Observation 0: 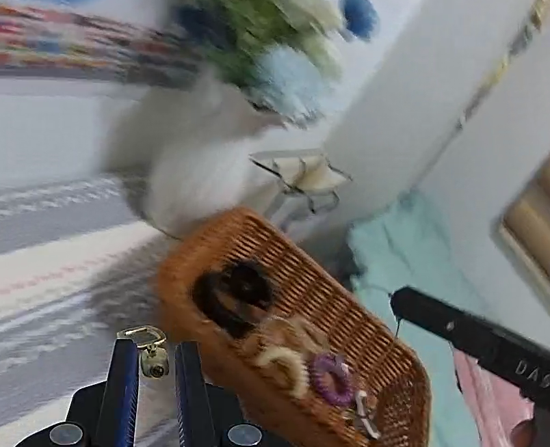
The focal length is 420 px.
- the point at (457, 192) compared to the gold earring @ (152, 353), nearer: gold earring @ (152, 353)
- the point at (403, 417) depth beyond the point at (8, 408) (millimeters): 182
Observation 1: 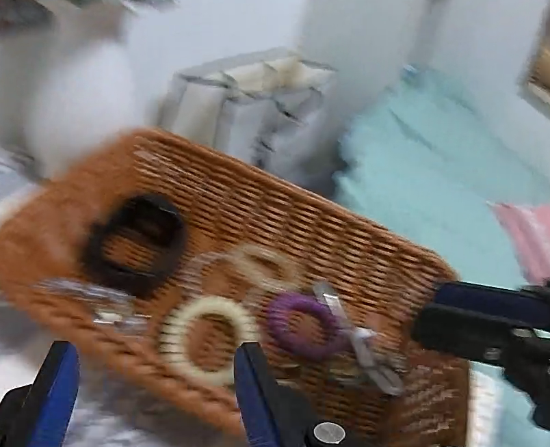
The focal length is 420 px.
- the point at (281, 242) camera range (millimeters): 324
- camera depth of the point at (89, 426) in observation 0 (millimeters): 75
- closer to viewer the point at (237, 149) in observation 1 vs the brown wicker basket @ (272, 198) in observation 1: brown wicker basket @ (272, 198) in observation 1
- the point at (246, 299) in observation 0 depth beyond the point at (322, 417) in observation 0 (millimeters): 113
